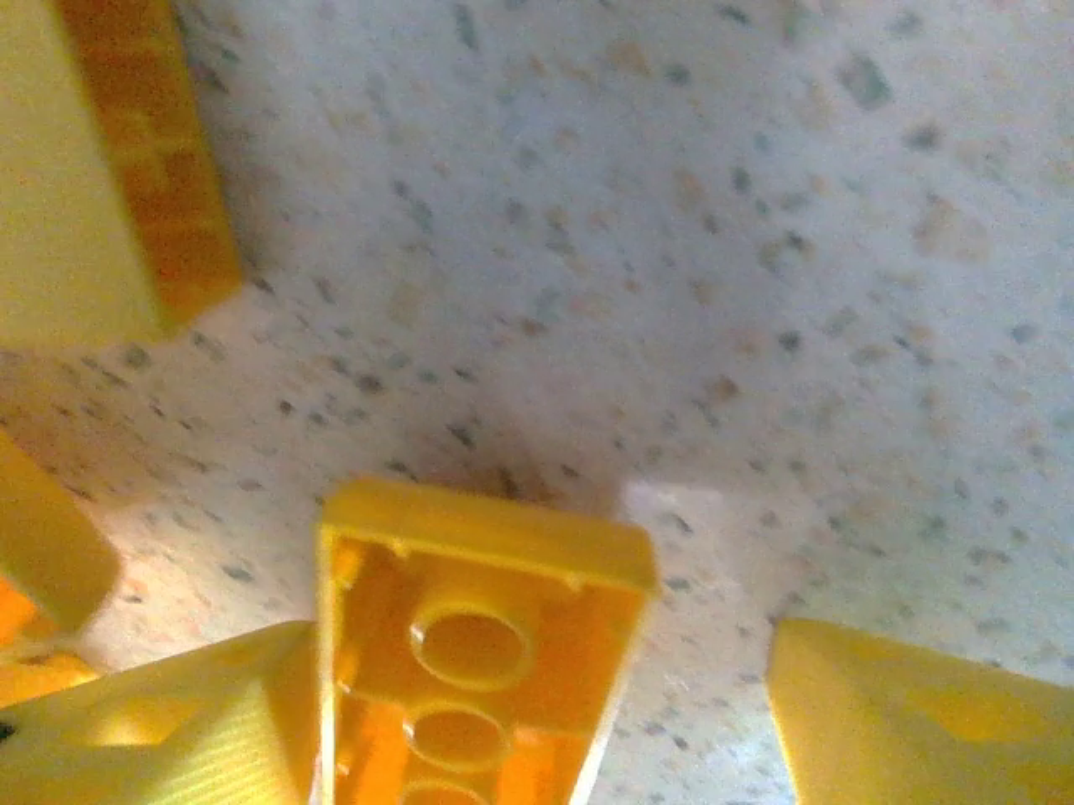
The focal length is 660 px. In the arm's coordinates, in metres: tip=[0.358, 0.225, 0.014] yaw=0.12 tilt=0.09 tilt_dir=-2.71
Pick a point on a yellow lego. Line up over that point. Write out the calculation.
Yellow lego: at (479, 616)
Spot straight below the gripper: (549, 653)
Offset right in the image ≈ -0.009 m
Offset up in the image ≈ 0.011 m
Image right, in the arm's axes = (cos(yaw), sin(yaw)) = (cos(0.12), sin(0.12)) = (0.993, 0.120)
Image up, in the arm's axes = (-sin(yaw), cos(yaw)) = (-0.120, 0.993)
Move = offset right × image right + offset up × image up = -0.009 × (0.993, 0.120) + 0.011 × (-0.120, 0.993) = (-0.010, 0.010) m
New position = tip + move = (0.358, 0.225) + (-0.010, 0.010) = (0.348, 0.235) m
Length of the move = √((-0.010)² + 0.010²) = 0.014 m
Lined up before moving (within 0.02 m)? 0.014 < 0.02, so yes
